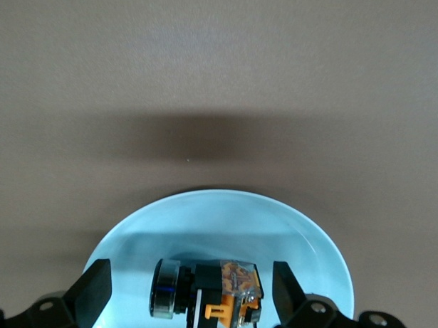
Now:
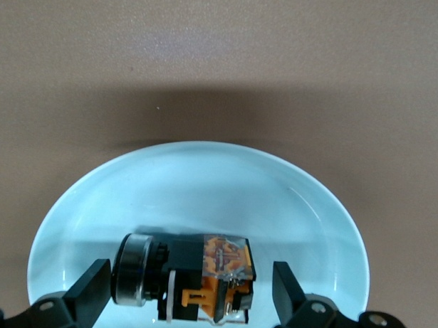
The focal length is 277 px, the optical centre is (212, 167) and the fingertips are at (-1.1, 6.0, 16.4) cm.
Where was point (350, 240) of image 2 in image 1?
[337, 266]
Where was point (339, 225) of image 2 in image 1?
[329, 255]
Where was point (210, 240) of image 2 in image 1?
[225, 265]
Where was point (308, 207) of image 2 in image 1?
[304, 239]
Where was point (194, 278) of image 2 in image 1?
[215, 295]
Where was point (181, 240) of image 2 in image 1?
[203, 265]
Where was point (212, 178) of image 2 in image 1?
[228, 215]
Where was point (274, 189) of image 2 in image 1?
[277, 224]
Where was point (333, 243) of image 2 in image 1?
[324, 268]
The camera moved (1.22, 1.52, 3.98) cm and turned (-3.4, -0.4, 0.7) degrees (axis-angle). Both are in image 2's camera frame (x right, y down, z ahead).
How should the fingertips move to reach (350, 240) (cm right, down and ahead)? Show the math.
Same point in image 1: (337, 266)
Lens distortion: small
Without the rotation = (337, 266) rotated by (3.4, 0.4, -0.7) degrees = (338, 247)
Disparity in x = 338 − 350 = -12 px
Pixels from centre = 338 − 212 = 126 px
Depth = (focal length × move right − pixels from centre × move ahead) / disparity = (277 × 1.22 − 126 × 3.98) / (-12) = (337.94 − 501.48) / (-12) = -163.54 / (-12) = 13.6 cm
Right of the camera = (x − centre x) × depth / focal length = (350 − 212) × 13.6 / 277 = 6.8 cm
Down from the camera = (y − centre y) × depth / focal length = (240 − 167) × 13.6 / 277 = 3.6 cm
Offset = (right, down, depth) − fingertips = (6.8, 3.6, 13.6) − (-1.1, 6.0, 16.4) = (7.9, -2.4, -2.8) cm
Between the fingers? no
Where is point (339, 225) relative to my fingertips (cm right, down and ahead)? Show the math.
Same point in image 1: (329, 255)
Lens distortion: small, but there's too little parallax to triangulate reliably
Depth ≈ 14.5 cm
Right of the camera = (x − centre x) × depth / focal length = (339 − 212) × 14.5 / 277 = 6.6 cm
Down from the camera = (y − centre y) × depth / focal length = (225 − 167) × 14.5 / 277 = 3.0 cm
Offset = (right, down, depth) − fingertips = (6.6, 3.0, 14.5) − (-1.1, 6.0, 16.4) = (7.7, -3.0, -1.9) cm
Between the fingers? no
